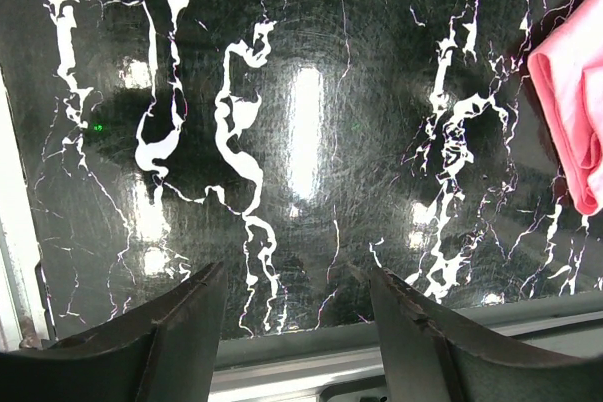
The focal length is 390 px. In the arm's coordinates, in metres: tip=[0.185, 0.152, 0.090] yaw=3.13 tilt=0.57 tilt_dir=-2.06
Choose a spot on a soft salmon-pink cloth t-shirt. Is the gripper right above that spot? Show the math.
Soft salmon-pink cloth t-shirt: pixel (575, 68)
Going straight down, the gripper lands at: (260, 211)
Offset right in the image ≈ 0.202 m
Offset up in the image ≈ 0.081 m
Image right, in the arm's axes = (cos(yaw), sin(yaw)) = (cos(3.13), sin(3.13)) = (-1.000, 0.012)
Image up, in the arm's axes = (-sin(yaw), cos(yaw)) = (-0.012, -1.000)
Move = offset right · image right + offset up · image up = 0.202 · (-1.000, 0.012) + 0.081 · (-0.012, -1.000) = (-0.203, -0.079) m
New position = tip + move = (0.185, 0.152) + (-0.203, -0.079) = (-0.018, 0.073) m
Length of the move = √((-0.203)² + (-0.079)²) = 0.218 m
Lined up (within 0.02 m)? 0.218 ≥ 0.02, so no
